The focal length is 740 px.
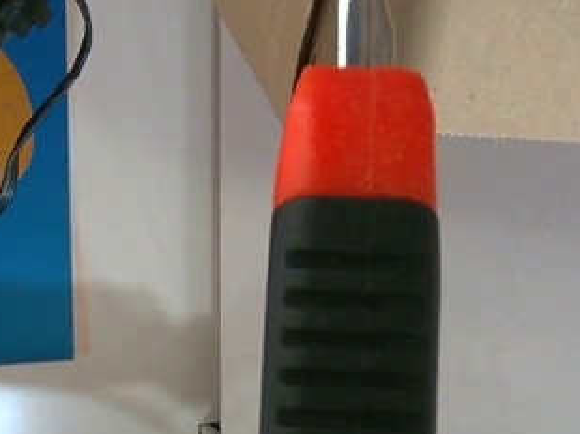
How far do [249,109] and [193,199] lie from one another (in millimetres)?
163

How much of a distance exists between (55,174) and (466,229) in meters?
0.467

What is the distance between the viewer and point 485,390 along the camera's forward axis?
32.3 cm

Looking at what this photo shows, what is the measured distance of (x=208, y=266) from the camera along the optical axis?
2.486ft

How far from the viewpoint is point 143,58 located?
72.8 centimetres

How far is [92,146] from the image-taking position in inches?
27.90

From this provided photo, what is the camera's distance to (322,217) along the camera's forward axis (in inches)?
2.52

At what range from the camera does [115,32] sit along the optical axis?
0.717m

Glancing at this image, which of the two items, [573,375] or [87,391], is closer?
[573,375]

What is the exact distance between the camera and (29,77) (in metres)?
0.685

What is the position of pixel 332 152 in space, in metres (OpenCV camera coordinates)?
(0.004, -0.006, 0.066)

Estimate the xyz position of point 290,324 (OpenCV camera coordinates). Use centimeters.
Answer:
(0.0, 0.9, 6.1)

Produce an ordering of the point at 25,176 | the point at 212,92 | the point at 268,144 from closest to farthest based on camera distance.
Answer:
the point at 268,144 < the point at 25,176 < the point at 212,92

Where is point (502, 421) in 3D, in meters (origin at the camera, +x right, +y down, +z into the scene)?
(0.093, 0.090, 0.311)

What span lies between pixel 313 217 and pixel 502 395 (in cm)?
27.5

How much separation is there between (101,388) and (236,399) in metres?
0.151

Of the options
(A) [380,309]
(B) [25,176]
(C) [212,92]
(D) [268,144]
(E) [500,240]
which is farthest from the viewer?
(C) [212,92]

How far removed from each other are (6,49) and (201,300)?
0.293m

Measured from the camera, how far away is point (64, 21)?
69.9cm

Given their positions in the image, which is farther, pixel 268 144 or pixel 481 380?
pixel 268 144

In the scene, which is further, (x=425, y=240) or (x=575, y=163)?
(x=575, y=163)

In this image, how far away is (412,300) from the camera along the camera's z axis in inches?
2.43
